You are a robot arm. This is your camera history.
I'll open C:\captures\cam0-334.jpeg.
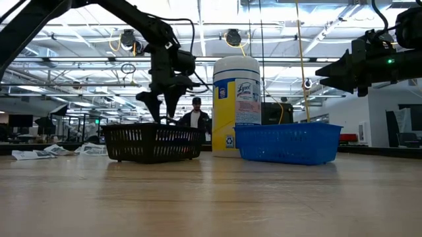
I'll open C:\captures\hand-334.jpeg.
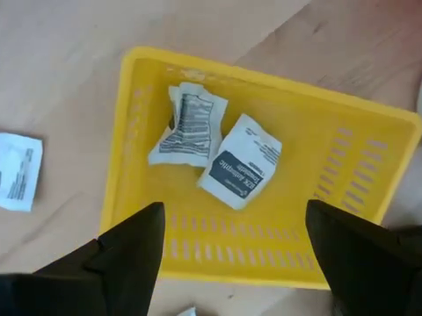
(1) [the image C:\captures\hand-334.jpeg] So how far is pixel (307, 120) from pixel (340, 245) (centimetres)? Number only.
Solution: 12.5
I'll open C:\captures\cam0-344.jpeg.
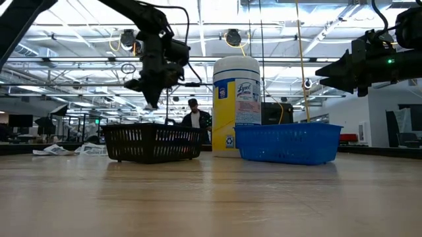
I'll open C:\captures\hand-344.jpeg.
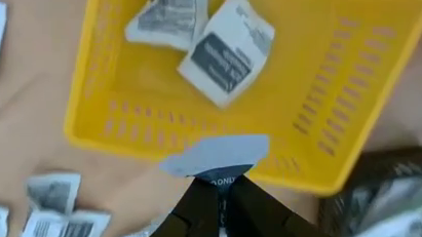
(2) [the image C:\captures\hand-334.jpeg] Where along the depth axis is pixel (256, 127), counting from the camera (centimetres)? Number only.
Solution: 18.1
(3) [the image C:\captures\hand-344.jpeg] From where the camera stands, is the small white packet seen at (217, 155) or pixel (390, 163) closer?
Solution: small white packet seen at (217, 155)
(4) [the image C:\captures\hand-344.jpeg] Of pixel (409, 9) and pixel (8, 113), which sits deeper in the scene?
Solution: pixel (8, 113)
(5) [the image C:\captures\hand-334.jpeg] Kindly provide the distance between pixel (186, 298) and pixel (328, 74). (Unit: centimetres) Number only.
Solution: 19.9
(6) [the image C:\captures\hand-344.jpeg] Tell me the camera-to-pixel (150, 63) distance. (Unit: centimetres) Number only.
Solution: 19.6
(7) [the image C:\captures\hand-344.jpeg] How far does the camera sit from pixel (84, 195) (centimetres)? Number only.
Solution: 22.4
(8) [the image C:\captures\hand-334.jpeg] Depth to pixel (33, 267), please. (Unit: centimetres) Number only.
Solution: 19.9
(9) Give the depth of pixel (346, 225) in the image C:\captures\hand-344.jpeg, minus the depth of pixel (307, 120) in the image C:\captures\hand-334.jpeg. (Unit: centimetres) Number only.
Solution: 5.4
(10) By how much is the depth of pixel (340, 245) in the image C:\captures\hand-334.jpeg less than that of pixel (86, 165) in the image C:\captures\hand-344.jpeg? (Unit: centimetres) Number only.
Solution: 13.5
